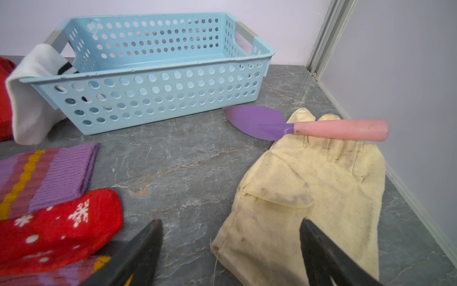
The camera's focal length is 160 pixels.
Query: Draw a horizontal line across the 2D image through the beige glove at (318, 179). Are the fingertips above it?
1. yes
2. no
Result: 2. no
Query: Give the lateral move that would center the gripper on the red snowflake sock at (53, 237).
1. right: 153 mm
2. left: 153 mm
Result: 2. left: 153 mm
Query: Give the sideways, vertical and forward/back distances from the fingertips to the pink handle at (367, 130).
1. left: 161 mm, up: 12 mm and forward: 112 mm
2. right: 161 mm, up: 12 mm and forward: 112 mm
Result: 2. right: 161 mm, up: 12 mm and forward: 112 mm
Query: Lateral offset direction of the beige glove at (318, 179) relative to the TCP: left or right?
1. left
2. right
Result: 2. right
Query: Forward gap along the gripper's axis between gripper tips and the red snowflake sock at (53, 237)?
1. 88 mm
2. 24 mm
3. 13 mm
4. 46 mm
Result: 2. 24 mm
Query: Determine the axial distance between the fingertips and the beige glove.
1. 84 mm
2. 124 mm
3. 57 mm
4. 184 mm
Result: 1. 84 mm
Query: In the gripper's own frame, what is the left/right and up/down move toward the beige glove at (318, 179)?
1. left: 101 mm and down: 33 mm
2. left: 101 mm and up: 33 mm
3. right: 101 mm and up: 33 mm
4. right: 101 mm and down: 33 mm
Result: 4. right: 101 mm and down: 33 mm
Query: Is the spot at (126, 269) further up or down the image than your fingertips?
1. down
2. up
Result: 1. down
